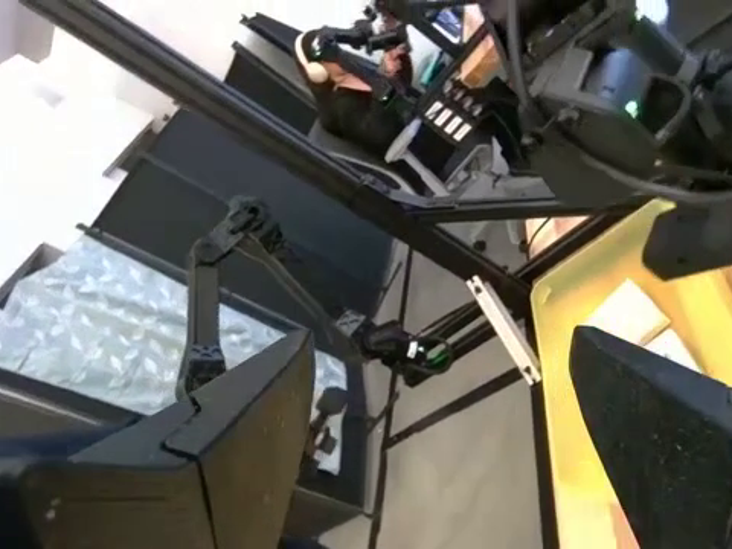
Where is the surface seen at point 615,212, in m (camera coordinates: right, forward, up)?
(0.279, 0.530, 0.069)

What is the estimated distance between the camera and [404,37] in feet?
5.726

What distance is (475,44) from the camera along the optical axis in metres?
1.569

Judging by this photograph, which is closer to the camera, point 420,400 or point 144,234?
point 420,400

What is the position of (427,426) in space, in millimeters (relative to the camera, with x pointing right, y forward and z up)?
(292, 2298, -706)

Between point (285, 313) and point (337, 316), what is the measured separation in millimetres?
2284

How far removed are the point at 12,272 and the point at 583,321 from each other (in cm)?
346.5

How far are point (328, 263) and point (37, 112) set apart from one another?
2.341 meters

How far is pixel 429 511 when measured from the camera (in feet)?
6.542

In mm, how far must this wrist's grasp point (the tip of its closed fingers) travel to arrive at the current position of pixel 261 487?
49

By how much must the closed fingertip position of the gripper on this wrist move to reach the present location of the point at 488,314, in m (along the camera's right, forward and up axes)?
(0.141, 0.527, -0.035)

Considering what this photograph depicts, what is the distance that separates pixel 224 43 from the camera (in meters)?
3.650

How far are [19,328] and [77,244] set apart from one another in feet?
2.114

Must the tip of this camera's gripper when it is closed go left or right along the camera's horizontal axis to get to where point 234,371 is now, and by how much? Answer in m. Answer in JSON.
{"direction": "left", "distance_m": 0.041}

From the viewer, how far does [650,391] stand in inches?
2.92

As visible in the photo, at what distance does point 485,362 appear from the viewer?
215.9cm

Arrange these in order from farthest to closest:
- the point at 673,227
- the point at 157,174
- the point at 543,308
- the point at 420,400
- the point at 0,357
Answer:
1. the point at 157,174
2. the point at 420,400
3. the point at 0,357
4. the point at 543,308
5. the point at 673,227

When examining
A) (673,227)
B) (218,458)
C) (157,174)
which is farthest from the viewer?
(157,174)

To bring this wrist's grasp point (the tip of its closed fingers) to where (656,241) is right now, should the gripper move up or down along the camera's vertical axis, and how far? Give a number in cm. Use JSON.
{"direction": "up", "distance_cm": 3.8}

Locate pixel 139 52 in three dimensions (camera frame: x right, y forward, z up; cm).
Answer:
(-21.8, 49.5, 21.5)

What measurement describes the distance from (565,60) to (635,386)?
219mm

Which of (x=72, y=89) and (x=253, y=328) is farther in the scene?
(x=72, y=89)

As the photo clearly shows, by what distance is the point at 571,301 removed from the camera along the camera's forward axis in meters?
0.573

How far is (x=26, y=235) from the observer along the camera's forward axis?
10.607 feet

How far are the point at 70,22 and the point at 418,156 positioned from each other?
1585 millimetres

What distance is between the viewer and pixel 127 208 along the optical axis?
284.0 cm

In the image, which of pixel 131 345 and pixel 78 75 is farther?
pixel 78 75
